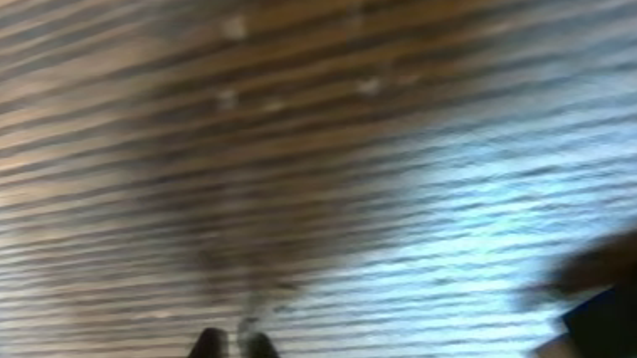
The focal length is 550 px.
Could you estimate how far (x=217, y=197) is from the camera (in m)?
0.09

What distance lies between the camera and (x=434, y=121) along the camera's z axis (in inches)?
3.05

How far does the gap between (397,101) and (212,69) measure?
0.085 ft

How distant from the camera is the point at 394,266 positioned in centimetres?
9.3

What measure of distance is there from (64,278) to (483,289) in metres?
0.08

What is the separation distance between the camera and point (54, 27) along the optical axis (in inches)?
2.94

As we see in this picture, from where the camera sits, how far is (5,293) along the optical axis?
0.361 ft

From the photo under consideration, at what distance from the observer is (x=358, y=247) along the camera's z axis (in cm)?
9.1

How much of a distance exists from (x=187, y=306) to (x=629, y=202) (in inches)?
2.95

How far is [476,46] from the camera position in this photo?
7.1cm

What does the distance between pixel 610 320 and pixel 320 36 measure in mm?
59

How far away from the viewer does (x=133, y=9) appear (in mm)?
72

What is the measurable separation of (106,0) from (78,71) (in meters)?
0.01

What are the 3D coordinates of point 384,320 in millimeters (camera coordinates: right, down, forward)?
(11, 25, 100)

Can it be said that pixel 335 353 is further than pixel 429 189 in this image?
Yes

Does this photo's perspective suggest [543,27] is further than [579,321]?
No

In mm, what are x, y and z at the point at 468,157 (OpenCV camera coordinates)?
(21, -3, 80)

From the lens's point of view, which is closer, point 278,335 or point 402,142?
point 402,142

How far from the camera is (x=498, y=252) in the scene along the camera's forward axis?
0.09 m

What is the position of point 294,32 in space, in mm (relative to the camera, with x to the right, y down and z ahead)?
(-3, -19, 72)

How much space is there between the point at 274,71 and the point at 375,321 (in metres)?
0.05
